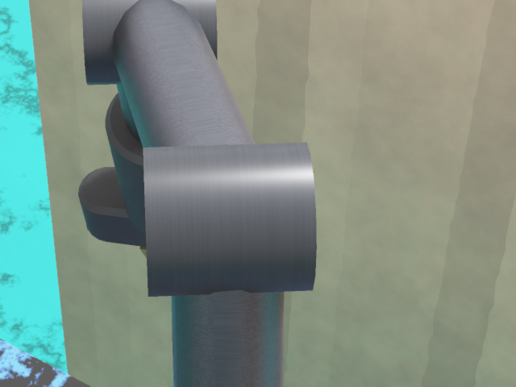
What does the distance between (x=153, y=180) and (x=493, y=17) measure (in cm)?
45.9

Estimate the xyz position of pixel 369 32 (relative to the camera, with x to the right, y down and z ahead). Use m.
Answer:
(0.074, -0.107, 1.027)

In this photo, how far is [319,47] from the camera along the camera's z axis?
1062 millimetres

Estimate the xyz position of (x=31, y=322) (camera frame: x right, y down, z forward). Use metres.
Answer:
(-0.288, 0.164, 1.962)

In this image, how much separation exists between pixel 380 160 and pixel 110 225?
0.30 m

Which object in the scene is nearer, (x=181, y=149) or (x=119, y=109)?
(x=181, y=149)

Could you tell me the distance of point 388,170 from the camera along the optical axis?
110.6 cm

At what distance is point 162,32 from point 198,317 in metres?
0.15

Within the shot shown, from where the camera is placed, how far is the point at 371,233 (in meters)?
1.16

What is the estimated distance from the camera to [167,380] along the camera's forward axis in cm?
146.5

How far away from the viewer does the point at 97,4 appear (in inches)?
27.69

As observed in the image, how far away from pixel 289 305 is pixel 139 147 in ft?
1.71

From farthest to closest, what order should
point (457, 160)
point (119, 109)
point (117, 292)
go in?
point (117, 292) → point (457, 160) → point (119, 109)

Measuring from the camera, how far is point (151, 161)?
56.0 centimetres

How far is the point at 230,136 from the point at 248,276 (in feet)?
0.20

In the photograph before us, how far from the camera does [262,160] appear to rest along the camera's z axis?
56.2 centimetres

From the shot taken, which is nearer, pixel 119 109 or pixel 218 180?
pixel 218 180

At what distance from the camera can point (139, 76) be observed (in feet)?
2.15

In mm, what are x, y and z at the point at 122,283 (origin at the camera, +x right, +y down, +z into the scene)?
(-123, 81, 1396)

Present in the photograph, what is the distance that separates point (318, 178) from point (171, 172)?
60.1 centimetres

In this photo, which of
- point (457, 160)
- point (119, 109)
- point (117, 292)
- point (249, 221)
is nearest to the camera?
point (249, 221)

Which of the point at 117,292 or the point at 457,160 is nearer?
the point at 457,160

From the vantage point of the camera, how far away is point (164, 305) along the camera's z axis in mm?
1383
